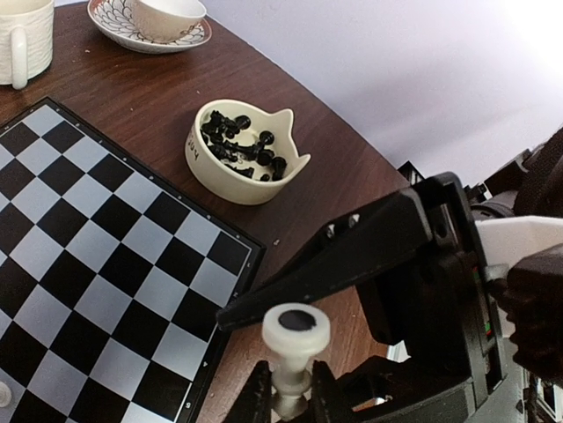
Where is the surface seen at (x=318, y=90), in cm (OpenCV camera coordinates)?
(6.4, -29.0, 61.8)

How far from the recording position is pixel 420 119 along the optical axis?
57.0cm

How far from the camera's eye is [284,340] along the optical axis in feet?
0.235

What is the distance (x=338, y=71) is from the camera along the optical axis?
0.576 meters

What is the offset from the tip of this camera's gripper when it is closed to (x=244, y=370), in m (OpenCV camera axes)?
(-0.038, 0.070, 0.126)

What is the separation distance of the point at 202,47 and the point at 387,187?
0.421m

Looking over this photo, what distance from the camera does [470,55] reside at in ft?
1.463

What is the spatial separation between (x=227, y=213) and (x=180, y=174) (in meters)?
0.064

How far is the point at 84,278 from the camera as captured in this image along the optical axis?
17.0 centimetres

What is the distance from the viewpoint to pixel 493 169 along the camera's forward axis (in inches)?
22.17

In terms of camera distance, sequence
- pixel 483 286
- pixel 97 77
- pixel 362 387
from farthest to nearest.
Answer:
pixel 97 77 → pixel 362 387 → pixel 483 286

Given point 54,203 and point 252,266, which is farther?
point 252,266

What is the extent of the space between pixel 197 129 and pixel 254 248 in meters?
0.130

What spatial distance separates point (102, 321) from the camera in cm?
16.4

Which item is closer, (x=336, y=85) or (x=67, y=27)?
(x=67, y=27)

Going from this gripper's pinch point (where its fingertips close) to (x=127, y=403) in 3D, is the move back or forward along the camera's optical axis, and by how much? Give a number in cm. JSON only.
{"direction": "forward", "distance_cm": 5.3}

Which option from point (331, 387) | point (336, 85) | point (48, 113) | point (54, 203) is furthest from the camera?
point (336, 85)

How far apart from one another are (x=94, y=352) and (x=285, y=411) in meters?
0.145

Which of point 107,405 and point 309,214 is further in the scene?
point 309,214

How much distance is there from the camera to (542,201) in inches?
4.43

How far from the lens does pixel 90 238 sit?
0.611 ft

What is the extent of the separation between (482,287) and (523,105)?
0.606 meters

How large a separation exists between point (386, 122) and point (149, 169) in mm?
524

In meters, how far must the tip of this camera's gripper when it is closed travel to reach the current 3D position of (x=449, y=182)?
0.092

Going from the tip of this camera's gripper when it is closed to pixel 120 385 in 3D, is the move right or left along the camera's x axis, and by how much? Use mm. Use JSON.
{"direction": "left", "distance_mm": 111}

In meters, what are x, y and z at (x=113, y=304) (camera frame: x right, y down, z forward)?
(-0.122, 0.058, 0.175)

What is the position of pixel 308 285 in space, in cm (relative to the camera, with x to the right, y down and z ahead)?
(0.6, 2.1, 9.2)
